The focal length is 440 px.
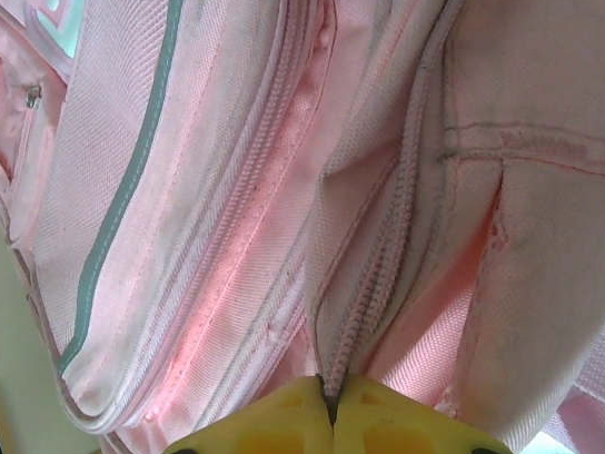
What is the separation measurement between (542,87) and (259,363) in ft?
0.364

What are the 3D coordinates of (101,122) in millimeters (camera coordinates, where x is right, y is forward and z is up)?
(-86, 194, 45)

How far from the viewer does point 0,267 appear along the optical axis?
562 millimetres

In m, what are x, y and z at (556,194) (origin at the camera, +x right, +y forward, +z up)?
(0.054, 0.090, 0.007)

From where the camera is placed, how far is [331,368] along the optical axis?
0.280 feet

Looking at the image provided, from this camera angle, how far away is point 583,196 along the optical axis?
0.297 feet

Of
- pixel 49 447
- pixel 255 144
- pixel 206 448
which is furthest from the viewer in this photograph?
pixel 49 447

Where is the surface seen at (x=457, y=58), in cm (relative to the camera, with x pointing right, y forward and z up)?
(3.3, 9.3, 3.6)

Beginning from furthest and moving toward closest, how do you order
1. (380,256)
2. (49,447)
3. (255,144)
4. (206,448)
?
1. (49,447)
2. (255,144)
3. (380,256)
4. (206,448)

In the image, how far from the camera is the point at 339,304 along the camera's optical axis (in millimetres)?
90

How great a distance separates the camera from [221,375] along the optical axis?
15.2 cm

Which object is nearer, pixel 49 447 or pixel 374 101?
pixel 374 101

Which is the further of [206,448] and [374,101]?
[374,101]

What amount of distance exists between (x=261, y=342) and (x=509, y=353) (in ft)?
0.254

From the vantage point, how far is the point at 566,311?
0.292 feet

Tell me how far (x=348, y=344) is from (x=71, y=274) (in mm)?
171

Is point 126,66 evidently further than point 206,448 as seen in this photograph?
Yes

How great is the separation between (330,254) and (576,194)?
0.054 metres

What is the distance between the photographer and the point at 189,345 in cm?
16.2

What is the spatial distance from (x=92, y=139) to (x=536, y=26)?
17.9 cm

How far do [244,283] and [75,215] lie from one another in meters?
0.114

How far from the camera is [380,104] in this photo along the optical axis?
3.58 inches

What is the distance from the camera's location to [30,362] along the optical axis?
1.856 ft
